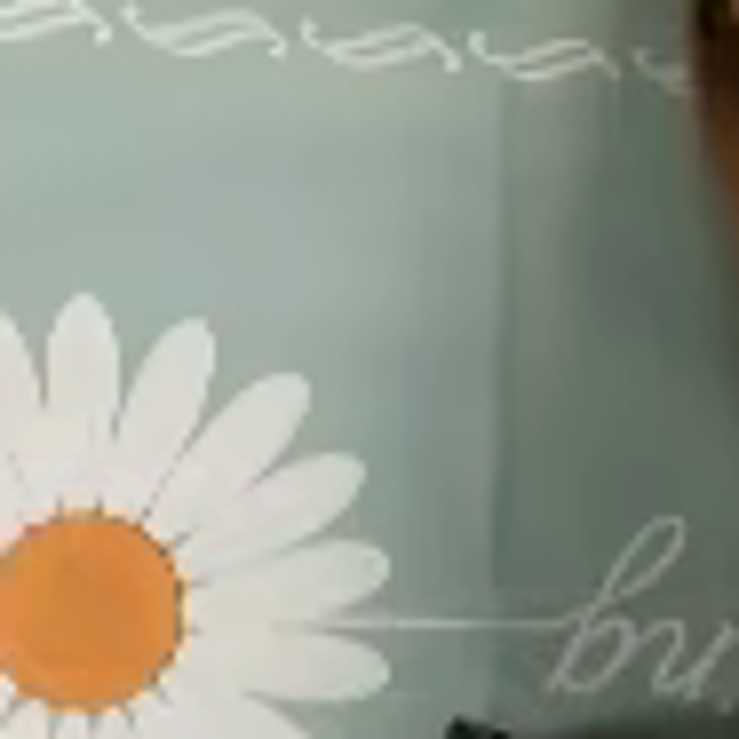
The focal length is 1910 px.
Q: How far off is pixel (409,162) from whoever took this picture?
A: I'd say 384 millimetres.
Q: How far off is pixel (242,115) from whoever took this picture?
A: I'd say 374 millimetres.
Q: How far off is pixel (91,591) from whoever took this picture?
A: I'd say 359 millimetres.
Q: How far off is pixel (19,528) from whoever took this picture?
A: I'd say 356 millimetres.
